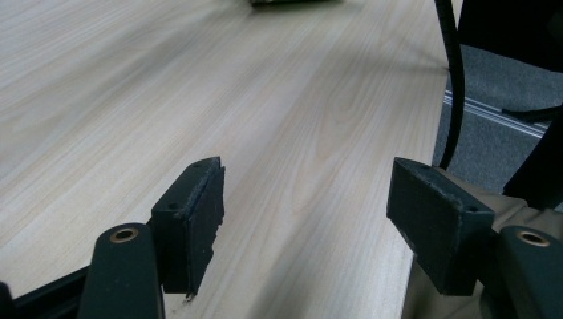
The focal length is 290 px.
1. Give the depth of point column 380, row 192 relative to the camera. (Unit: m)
0.180 meters
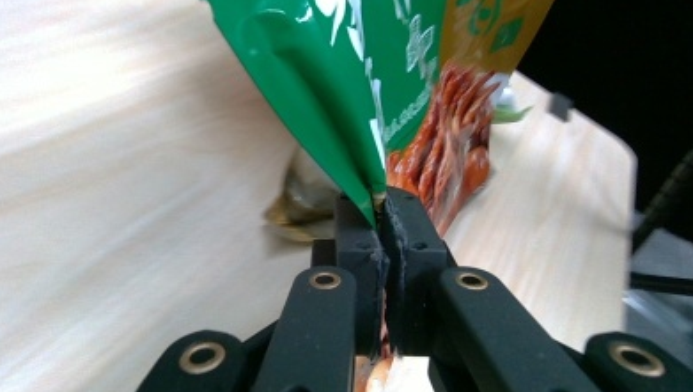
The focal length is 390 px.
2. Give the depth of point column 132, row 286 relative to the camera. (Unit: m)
0.149 meters
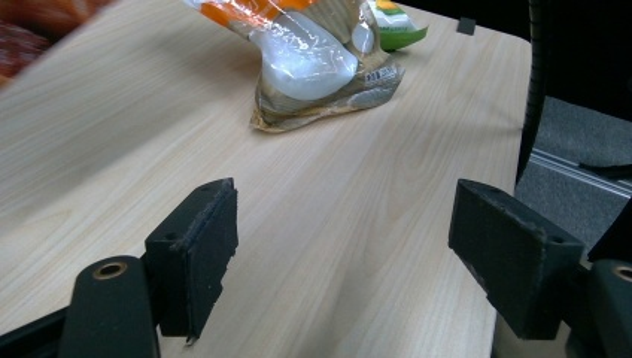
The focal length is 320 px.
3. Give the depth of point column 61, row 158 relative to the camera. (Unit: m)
0.215 meters
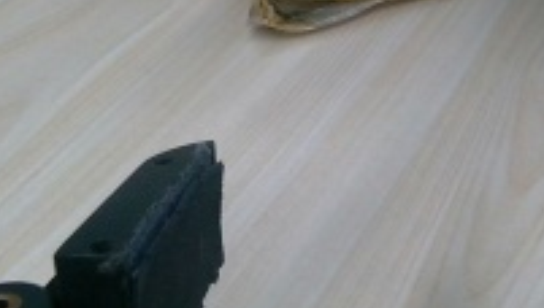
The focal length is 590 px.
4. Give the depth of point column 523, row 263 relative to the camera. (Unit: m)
0.172 meters
